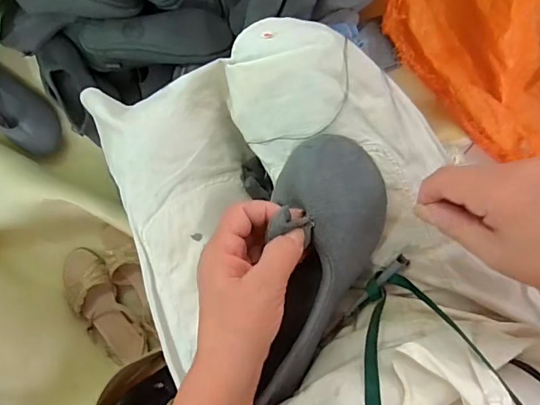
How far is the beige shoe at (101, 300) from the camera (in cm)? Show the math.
Opposite edges: (94, 251), (121, 366)
Physical size parallel to the image plane ≈ 22.9 cm
Apparent size = sqrt((121 - 94)^2 + (366 - 251)^2) = 118 px
Focal length ≈ 450 px
Depth = focal length * physical size / apparent size = 450 * 22.9 / 118 = 87.3 cm
